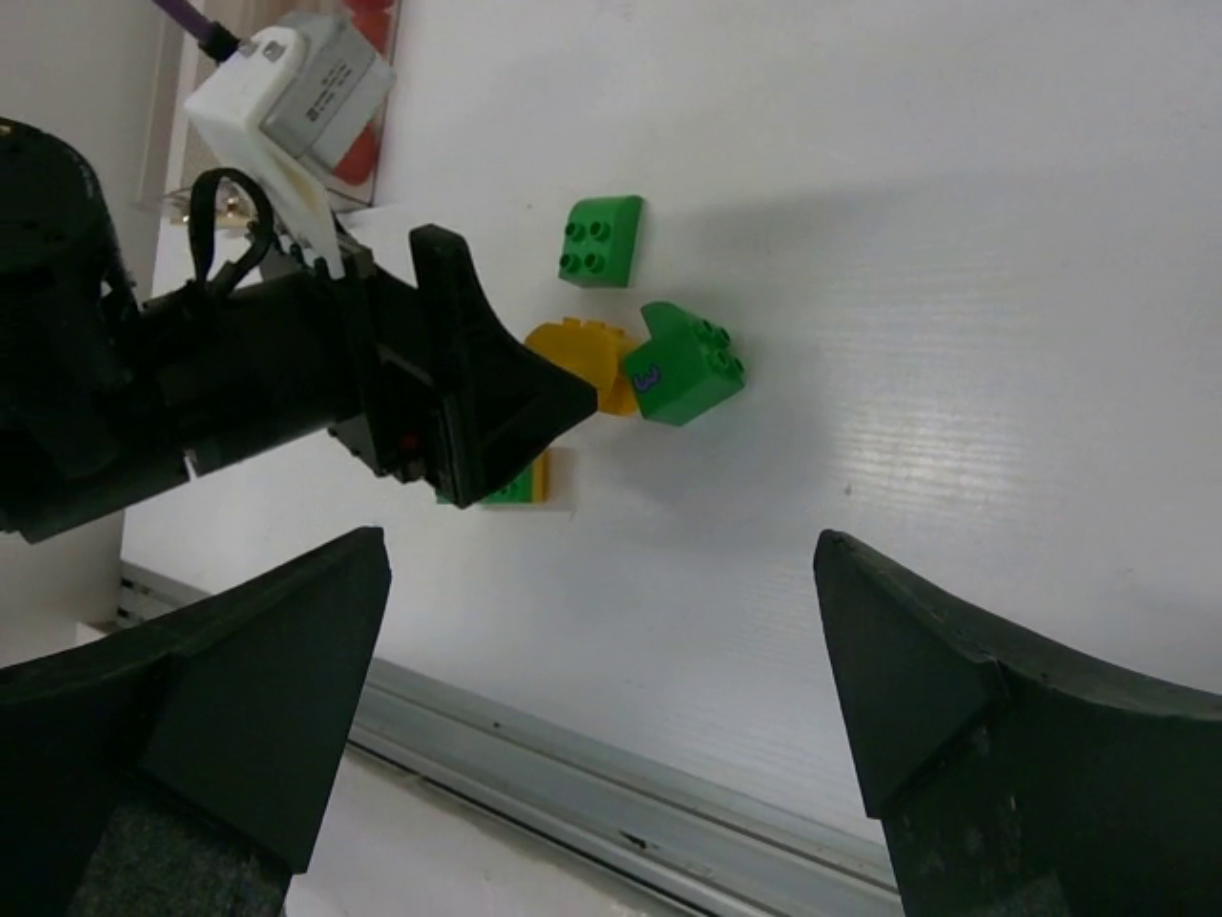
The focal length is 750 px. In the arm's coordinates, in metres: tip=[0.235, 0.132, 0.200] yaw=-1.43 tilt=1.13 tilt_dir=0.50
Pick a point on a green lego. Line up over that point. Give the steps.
Green lego: at (600, 230)
Going straight down, the gripper lands at: (896, 554)
Error right in the picture: about -0.128 m
Error up in the picture: about 0.160 m
Picture right, in the arm's axes = (cos(yaw), sin(yaw)) = (cos(-1.43), sin(-1.43)) = (0.140, -0.990)
Picture up, in the arm's axes = (-sin(yaw), cos(yaw)) = (0.990, 0.140)
Move = error right * picture right + error up * picture up = -0.128 * (0.140, -0.990) + 0.160 * (0.990, 0.140) = (0.140, 0.149) m
Goal = tip + move = (0.235, 0.132) + (0.140, 0.149) = (0.375, 0.281) m
Length of the move = sqrt(0.140^2 + 0.149^2) = 0.204 m
Lined up to begin with (within 0.02 m)? 0.204 >= 0.02, so no
